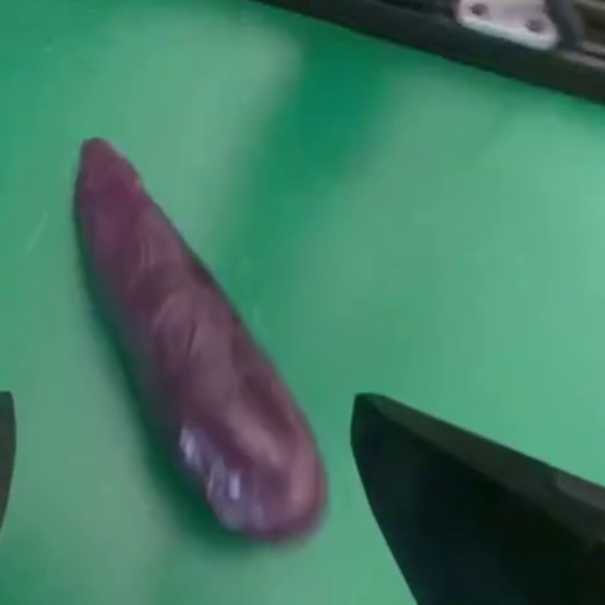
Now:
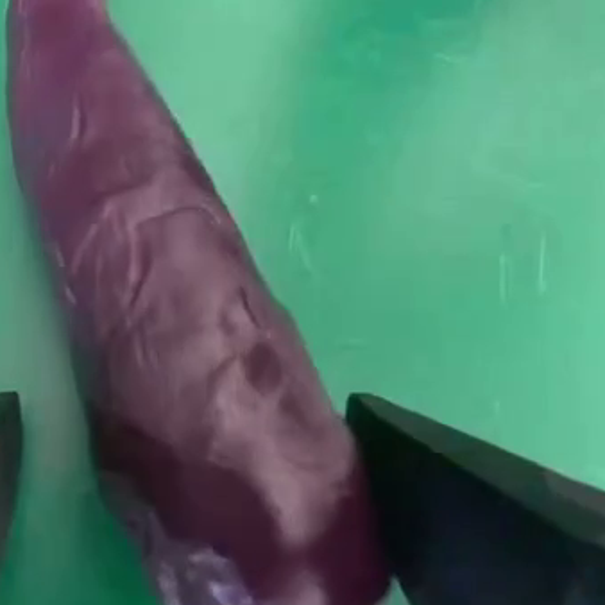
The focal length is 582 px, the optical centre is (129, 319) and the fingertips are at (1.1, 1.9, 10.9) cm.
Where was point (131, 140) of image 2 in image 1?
[174, 263]
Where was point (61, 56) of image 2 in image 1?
[125, 214]
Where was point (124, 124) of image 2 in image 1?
[168, 253]
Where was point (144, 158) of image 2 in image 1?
[183, 272]
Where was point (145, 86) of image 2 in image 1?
[173, 230]
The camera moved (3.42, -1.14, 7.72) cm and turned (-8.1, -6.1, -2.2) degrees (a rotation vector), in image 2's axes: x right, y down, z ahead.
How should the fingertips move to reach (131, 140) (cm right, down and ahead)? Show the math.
In image 1: (174, 263)
Lens distortion: small
Without the rotation = (174, 263) rotated by (8.1, 6.1, 2.2) degrees = (243, 180)
Disparity in x = 243 − 131 = 112 px
Pixels from centre = 243 − 129 = 114 px
Depth = (focal length × move right − pixels from centre × move ahead) / disparity = (582 × 3.42 − 114 × 7.72) / 112 = (1990.44 − 880.08) / 112 = 1110.36 / 112 = 9.9 cm
Right of the camera = (x − centre x) × depth / focal length = (131 − 129) × 9.9 / 582 = 0.0 cm
Down from the camera = (y − centre y) × depth / focal length = (140 − 319) × 9.9 / 582 = -3.0 cm
Offset = (right, down, depth) − fingertips = (0.0, -3.0, 9.9) − (1.1, 1.9, 10.9) = (-1.1, -4.9, -1.0) cm
Between the fingers? no
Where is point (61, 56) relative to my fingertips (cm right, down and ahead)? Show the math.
In image 1: (125, 214)
Lens distortion: small
Without the rotation = (125, 214) rotated by (8.1, 6.1, 2.2) degrees = (194, 126)
Disparity in x = 194 − 61 = 133 px
Pixels from centre = 194 − 129 = 65 px
Depth = (focal length × move right − pixels from centre × move ahead) / disparity = (582 × 3.42 − 65 × 7.72) / 133 = (1990.44 − 501.8) / 133 = 1488.64 / 133 = 11.2 cm
Right of the camera = (x − centre x) × depth / focal length = (61 − 129) × 11.2 / 582 = -1.3 cm
Down from the camera = (y − centre y) × depth / focal length = (56 − 319) × 11.2 / 582 = -5.1 cm
Offset = (right, down, depth) − fingertips = (-1.3, -5.1, 11.2) − (1.1, 1.9, 10.9) = (-2.4, -7.0, 0.3) cm
Between the fingers? no
